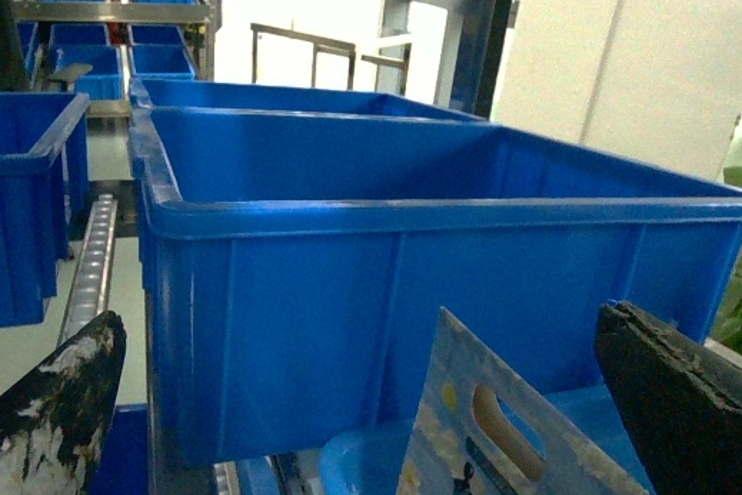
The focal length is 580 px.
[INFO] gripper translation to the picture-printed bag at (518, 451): Right: 6.9 cm, down: 12.7 cm, forward: 6.7 cm
